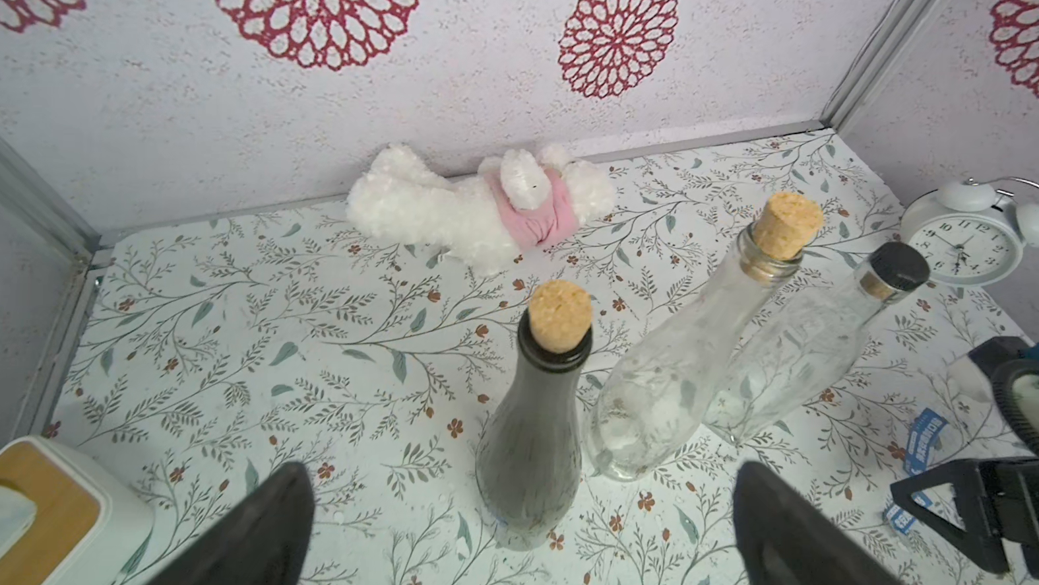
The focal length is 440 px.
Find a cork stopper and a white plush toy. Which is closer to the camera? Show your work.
Cork stopper: pixel (790, 222), depth ≈ 18.3 cm
White plush toy: pixel (526, 202), depth ≈ 46.3 cm
Depths: 18.3 < 46.3
Closer: cork stopper
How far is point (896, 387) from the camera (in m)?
0.497
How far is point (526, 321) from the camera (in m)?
0.162
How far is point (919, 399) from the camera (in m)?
0.490
